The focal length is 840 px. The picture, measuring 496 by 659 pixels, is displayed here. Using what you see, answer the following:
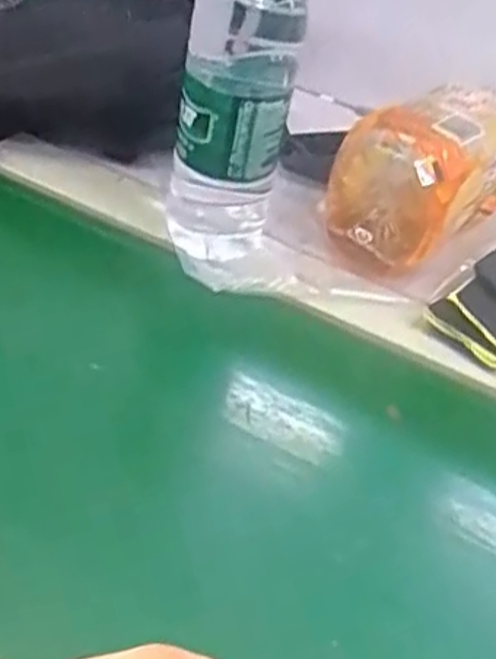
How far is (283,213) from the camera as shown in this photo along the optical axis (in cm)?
60.3

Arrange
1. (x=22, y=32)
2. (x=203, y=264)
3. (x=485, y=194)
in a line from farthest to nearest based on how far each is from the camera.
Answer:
1. (x=22, y=32)
2. (x=485, y=194)
3. (x=203, y=264)

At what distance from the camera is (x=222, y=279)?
521mm

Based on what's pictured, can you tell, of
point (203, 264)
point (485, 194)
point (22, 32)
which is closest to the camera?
point (203, 264)

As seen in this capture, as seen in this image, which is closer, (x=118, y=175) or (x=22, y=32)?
(x=118, y=175)

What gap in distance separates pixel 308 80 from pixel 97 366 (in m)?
0.33

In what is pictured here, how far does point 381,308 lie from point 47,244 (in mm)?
218

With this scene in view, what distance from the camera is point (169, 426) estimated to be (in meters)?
0.58

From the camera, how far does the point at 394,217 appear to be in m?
0.54

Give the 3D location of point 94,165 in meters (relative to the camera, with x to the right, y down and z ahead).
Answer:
(-0.111, -0.119, 0.610)

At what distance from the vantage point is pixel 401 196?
532 mm

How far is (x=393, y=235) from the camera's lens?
1.756 ft

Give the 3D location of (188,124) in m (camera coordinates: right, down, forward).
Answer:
(-0.035, -0.120, 0.496)

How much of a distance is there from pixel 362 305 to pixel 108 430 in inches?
7.64

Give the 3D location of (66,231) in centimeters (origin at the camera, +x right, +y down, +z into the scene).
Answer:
(-11.8, -6.4, 54.6)

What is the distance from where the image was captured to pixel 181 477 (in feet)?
1.95

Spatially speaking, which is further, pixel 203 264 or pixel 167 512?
pixel 167 512

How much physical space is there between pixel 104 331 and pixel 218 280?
94 millimetres

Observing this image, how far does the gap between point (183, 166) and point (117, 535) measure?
0.883 ft

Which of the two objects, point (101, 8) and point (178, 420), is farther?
point (101, 8)

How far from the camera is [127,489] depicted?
0.60m

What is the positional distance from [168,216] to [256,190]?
0.08m

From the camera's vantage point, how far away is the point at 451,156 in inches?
20.02
